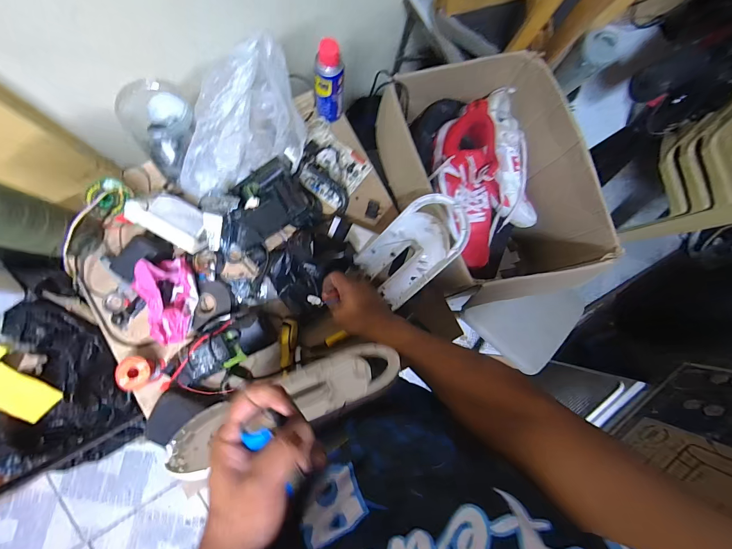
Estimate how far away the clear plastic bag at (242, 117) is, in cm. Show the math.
Edges: (267, 35), (197, 199)
Real size ~ 29.7 cm
Apparent size = sqrt((267 - 197)**2 + (199 - 35)**2) = 178 px
Focal length ~ 330 px
Depth = focal length * real size / apparent size = 330 * 29.7 / 178 = 55.1 cm
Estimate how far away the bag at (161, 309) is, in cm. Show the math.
Edges: (165, 260), (165, 345)
Real size ~ 15.0 cm
Apparent size = 345 - 260 = 85 px
Depth = focal length * real size / apparent size = 330 * 15.0 / 85 = 58.2 cm
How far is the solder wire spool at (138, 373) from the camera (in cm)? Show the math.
Edges: (114, 379), (167, 379)
Real size ~ 9.3 cm
Apparent size = 167 - 114 = 53 px
Depth = focal length * real size / apparent size = 330 * 9.3 / 53 = 57.9 cm
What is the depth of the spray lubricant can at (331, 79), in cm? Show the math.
Edges: (331, 37), (327, 122)
Real size ~ 15.4 cm
Apparent size = sqrt((331 - 327)**2 + (122 - 37)**2) = 85 px
Depth = focal length * real size / apparent size = 330 * 15.4 / 85 = 59.8 cm
